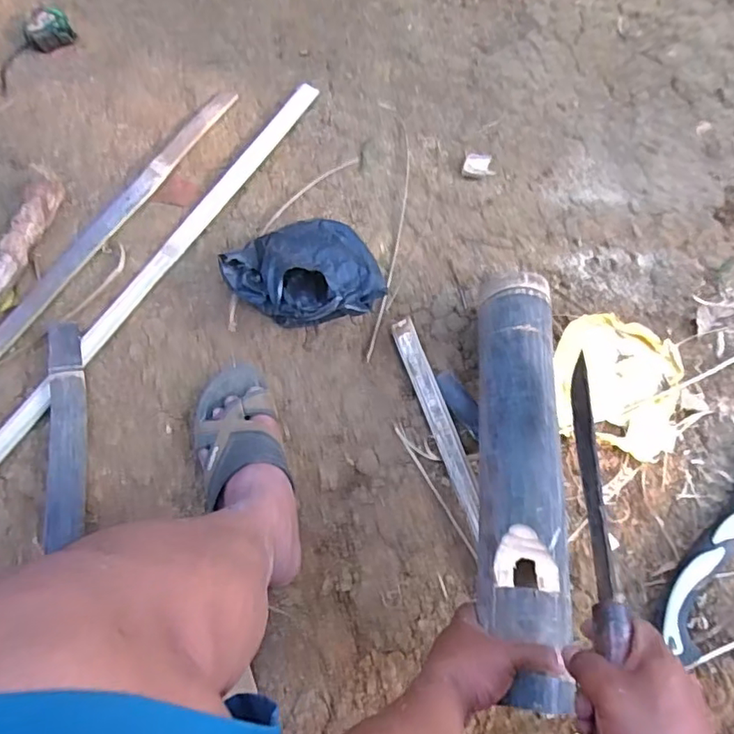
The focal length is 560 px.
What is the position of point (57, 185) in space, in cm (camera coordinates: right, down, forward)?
(-46.4, -27.2, 83.5)

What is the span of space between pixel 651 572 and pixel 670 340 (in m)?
0.298

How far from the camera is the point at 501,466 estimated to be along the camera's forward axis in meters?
0.579

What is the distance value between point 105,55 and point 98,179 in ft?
0.867

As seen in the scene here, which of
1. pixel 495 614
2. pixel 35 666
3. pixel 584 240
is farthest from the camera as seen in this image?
pixel 584 240

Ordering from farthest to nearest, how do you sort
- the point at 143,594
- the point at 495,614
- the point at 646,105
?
the point at 646,105 → the point at 495,614 → the point at 143,594

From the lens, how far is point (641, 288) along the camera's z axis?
78.8 centimetres

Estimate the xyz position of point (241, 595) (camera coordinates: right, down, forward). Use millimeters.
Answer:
(-88, 161, 391)

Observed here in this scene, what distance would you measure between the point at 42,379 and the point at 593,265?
77.4 centimetres

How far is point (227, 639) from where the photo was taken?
0.357 meters

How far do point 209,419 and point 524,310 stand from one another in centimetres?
41.2

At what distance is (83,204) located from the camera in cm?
86.3

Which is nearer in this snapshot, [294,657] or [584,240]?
[294,657]

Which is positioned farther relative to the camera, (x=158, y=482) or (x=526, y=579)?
(x=158, y=482)

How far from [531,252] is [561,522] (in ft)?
1.364

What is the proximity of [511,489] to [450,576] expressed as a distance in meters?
0.168

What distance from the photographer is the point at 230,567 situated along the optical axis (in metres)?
0.398

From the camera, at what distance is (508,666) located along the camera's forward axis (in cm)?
45.7

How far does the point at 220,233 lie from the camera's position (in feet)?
2.732

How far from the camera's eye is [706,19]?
0.973 metres

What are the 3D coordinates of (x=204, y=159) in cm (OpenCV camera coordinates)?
(-26.1, -33.4, 89.4)

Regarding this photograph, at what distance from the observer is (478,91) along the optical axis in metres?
0.919

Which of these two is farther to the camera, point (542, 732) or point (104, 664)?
point (542, 732)
